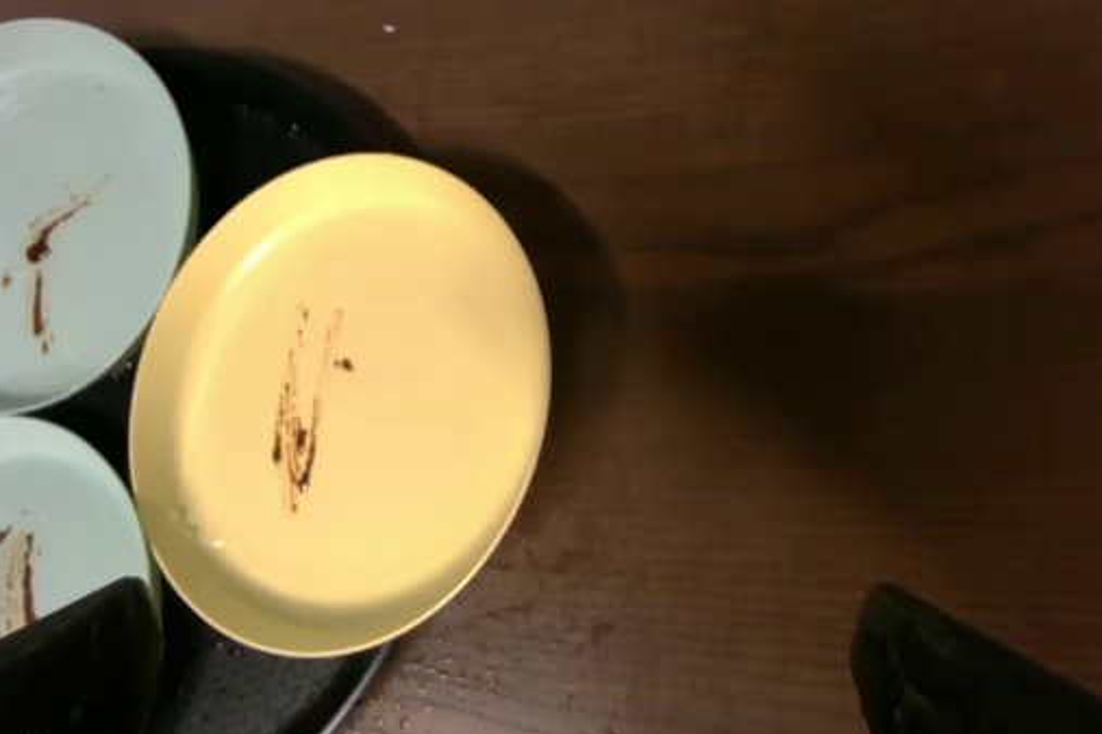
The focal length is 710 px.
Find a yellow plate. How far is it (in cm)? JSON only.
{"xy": [342, 394], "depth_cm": 28.1}
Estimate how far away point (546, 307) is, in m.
0.285
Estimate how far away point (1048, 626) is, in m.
0.224
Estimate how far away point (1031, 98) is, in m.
0.262
